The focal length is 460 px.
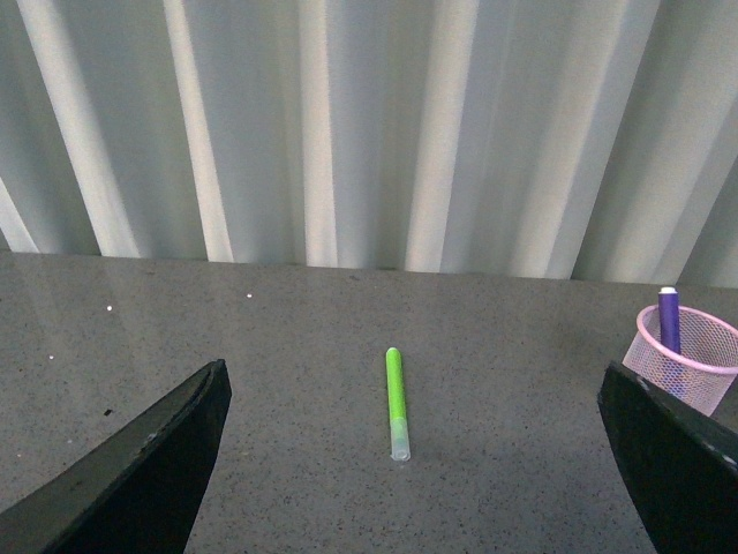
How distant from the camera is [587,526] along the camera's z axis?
347 millimetres

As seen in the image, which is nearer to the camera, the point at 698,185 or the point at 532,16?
the point at 532,16

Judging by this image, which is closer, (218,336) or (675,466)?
(675,466)

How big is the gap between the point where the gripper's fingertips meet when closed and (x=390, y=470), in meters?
0.313

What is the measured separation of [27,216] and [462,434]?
0.654m

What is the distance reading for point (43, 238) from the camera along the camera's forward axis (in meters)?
0.674

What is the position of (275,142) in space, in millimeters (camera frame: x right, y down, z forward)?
(-124, -188, 612)

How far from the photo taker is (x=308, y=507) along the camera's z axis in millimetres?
353

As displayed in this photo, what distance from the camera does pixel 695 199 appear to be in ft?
1.949

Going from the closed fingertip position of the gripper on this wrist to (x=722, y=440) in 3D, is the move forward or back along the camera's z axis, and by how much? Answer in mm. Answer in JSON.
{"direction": "back", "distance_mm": 28}

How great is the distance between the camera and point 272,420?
1.400ft

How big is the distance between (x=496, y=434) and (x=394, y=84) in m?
0.417

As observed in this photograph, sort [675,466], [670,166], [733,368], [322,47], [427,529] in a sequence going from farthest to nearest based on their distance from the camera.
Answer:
[670,166] → [322,47] → [733,368] → [427,529] → [675,466]

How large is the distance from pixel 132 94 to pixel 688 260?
811 millimetres

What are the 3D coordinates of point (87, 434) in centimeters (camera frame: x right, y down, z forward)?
(-24.9, 13.3, 40.4)

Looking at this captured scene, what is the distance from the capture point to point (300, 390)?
460 mm

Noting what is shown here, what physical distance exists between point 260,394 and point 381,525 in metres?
0.178

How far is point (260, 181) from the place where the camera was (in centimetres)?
64.0

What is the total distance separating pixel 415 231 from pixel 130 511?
599 mm

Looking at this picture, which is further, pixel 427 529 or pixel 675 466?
pixel 427 529

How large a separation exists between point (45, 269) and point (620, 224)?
819mm

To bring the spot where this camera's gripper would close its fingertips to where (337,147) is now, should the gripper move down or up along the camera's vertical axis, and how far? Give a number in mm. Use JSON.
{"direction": "up", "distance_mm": 189}

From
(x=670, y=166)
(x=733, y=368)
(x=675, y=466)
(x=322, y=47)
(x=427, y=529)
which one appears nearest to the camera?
(x=675, y=466)

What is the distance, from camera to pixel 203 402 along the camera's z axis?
8.5 centimetres

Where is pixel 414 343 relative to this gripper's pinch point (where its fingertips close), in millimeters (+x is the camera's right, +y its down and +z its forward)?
(44, 47, 431)

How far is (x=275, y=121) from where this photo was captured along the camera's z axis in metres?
0.597

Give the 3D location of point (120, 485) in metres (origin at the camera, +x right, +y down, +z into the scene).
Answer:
(-0.034, 0.028, 0.063)
